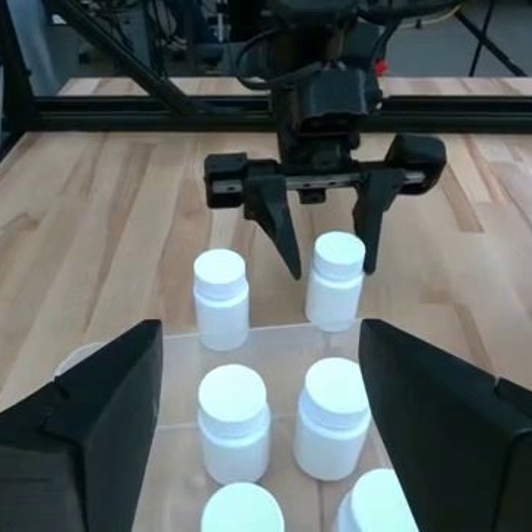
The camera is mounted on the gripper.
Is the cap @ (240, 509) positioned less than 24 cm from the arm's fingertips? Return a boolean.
True
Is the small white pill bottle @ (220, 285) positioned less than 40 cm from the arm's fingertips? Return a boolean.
True
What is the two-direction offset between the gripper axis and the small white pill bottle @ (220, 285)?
1.5 cm to the left, then 7.2 cm down
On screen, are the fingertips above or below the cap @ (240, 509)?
Above
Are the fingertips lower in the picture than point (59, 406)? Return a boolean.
False
